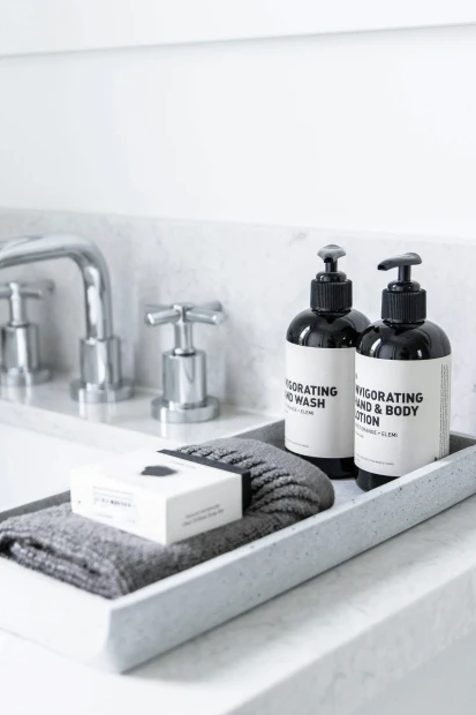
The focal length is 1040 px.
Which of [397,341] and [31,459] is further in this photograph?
[31,459]

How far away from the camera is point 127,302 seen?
3.59 ft

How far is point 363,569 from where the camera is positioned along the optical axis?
65cm

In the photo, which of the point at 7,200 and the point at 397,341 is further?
the point at 7,200

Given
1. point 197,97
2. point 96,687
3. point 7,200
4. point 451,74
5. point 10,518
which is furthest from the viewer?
point 7,200

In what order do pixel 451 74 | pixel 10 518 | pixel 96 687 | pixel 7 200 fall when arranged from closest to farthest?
1. pixel 96 687
2. pixel 10 518
3. pixel 451 74
4. pixel 7 200

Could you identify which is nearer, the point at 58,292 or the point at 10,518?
the point at 10,518

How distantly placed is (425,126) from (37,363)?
52 centimetres

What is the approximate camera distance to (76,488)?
62cm

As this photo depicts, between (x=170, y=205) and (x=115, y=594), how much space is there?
0.57 meters

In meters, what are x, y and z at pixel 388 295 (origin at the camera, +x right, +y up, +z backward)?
(0.11, 0.04, -0.73)

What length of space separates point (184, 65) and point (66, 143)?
0.63ft

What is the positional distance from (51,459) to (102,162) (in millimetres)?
315

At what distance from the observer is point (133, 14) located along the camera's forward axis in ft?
3.31

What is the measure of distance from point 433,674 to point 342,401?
0.21m

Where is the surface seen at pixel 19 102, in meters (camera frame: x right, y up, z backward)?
(-0.25, 0.29, -1.16)

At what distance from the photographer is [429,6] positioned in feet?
2.68

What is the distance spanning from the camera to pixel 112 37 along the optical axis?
1031 mm

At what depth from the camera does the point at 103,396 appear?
1.05 m

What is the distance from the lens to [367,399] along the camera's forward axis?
73 cm

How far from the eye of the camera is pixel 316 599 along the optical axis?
61 centimetres

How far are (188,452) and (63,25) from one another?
0.58 metres

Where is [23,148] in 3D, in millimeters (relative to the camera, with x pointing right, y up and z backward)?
(-242, 236, -1168)
